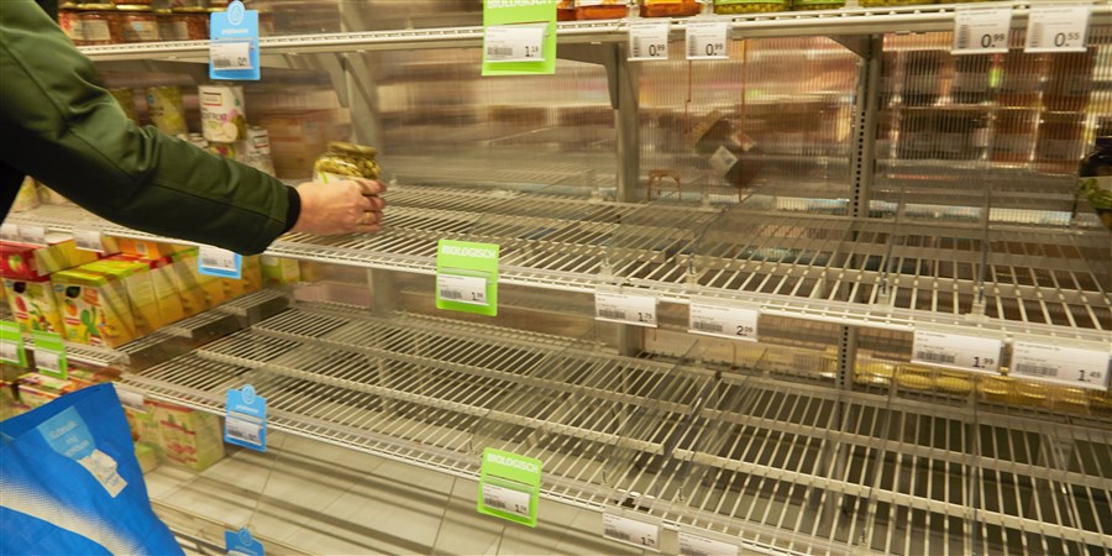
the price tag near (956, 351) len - 7 cm
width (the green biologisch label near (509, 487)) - 6 cm
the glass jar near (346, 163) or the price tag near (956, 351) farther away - The glass jar
